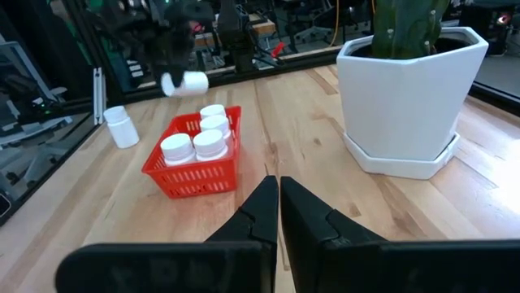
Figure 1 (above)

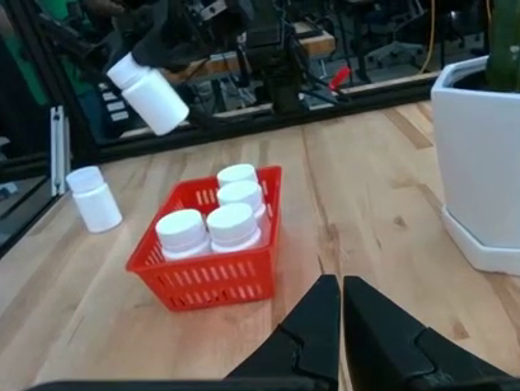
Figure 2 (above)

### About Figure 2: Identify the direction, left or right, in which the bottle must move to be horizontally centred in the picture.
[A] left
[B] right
[B] right

